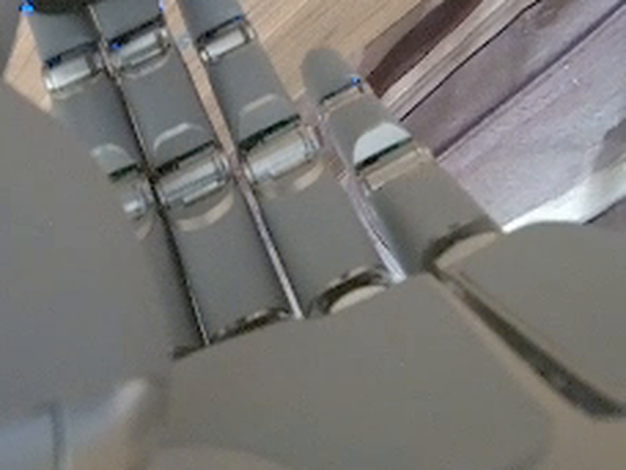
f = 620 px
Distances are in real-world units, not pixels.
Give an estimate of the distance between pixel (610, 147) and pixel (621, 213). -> 0.049 m
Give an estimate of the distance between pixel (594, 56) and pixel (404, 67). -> 0.155 m
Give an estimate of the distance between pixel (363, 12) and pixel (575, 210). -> 0.235 m
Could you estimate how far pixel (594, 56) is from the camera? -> 0.511 m
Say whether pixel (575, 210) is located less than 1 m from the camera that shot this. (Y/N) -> Y
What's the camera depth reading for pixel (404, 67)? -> 0.592 m
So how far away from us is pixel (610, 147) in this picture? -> 0.529 m
